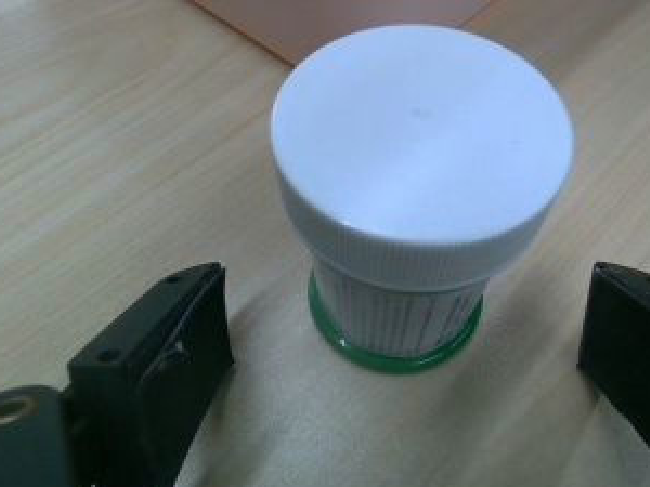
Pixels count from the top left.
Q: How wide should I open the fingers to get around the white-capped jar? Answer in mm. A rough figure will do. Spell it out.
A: thirty-eight millimetres
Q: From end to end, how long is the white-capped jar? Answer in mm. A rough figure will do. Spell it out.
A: sixty-five millimetres
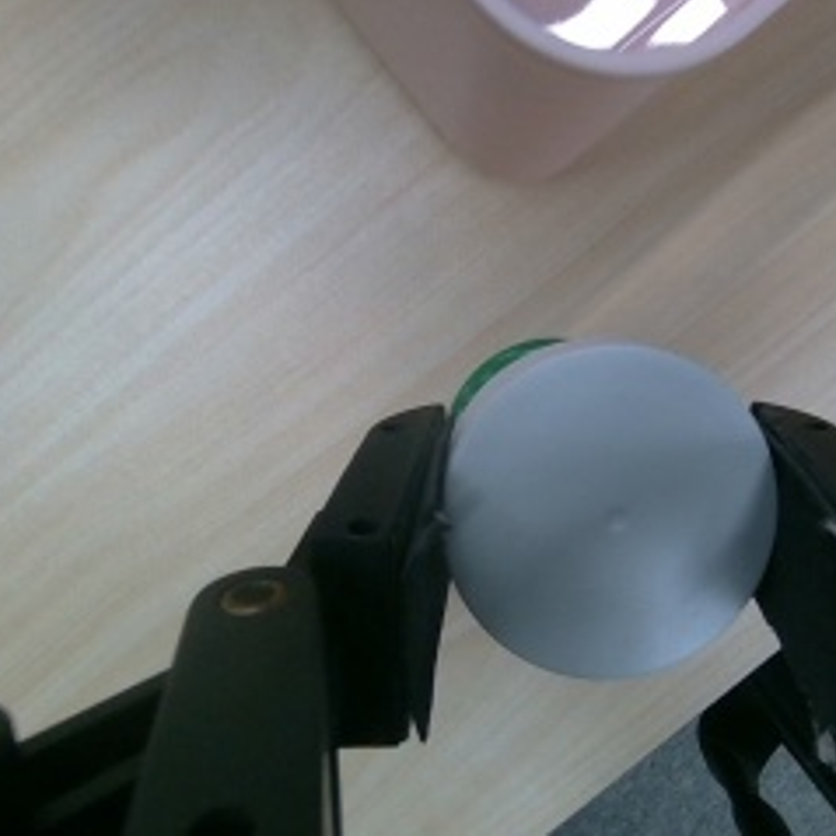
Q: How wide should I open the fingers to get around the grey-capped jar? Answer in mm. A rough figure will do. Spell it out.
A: forty millimetres
